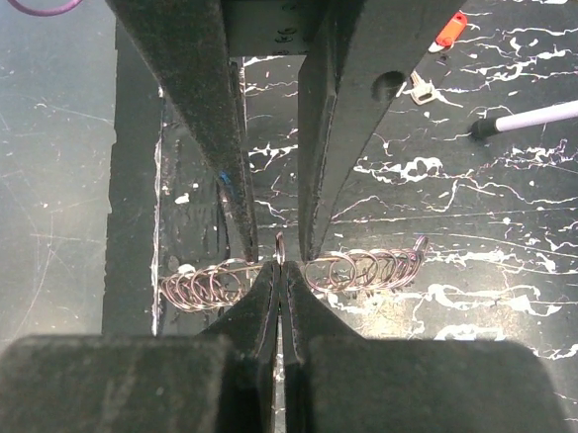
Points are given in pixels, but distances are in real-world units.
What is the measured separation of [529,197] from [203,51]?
1.323 ft

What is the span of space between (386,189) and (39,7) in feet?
1.606

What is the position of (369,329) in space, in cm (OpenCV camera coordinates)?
(7.6, 10.7, 36.6)

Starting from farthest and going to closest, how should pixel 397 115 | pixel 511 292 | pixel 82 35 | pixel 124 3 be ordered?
pixel 82 35 → pixel 397 115 → pixel 511 292 → pixel 124 3

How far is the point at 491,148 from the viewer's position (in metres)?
0.403

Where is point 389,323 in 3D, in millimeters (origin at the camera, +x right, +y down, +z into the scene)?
(95, 101, 365)

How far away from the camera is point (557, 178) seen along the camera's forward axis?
0.391m

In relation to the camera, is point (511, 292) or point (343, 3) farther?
point (511, 292)

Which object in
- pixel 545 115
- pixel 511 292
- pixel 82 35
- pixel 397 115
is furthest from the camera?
pixel 82 35

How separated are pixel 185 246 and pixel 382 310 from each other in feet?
0.678

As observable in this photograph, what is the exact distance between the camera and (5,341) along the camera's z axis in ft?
1.263

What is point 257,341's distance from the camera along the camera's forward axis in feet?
0.246

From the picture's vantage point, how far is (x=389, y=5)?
0.237ft

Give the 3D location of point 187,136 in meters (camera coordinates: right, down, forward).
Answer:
(-0.113, -0.089, 0.431)

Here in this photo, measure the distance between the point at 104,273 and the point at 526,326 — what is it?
1.359 feet

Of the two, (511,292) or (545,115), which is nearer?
(545,115)

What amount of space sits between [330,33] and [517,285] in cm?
36.4

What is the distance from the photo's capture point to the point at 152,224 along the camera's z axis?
405 millimetres

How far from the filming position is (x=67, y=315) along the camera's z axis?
387 mm

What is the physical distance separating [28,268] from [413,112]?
0.442 m

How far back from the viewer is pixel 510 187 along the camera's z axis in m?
0.392

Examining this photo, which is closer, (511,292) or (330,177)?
(330,177)

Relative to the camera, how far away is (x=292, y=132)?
1.382 feet
